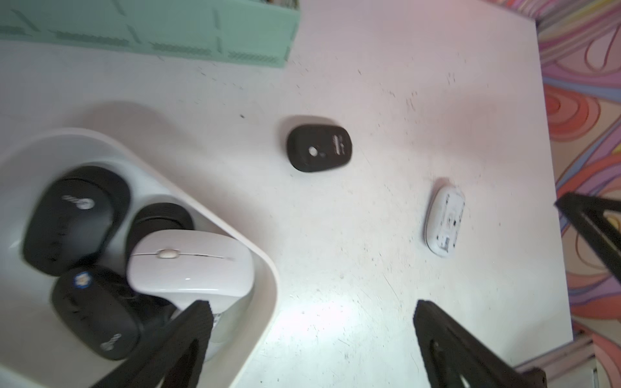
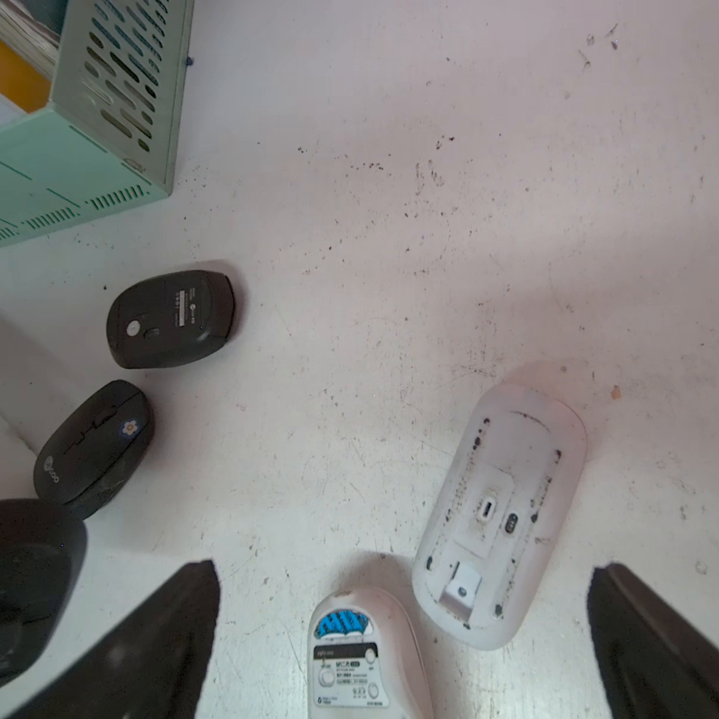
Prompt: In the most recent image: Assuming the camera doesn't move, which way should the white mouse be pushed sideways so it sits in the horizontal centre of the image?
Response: left

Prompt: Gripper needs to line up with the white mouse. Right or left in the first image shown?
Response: left

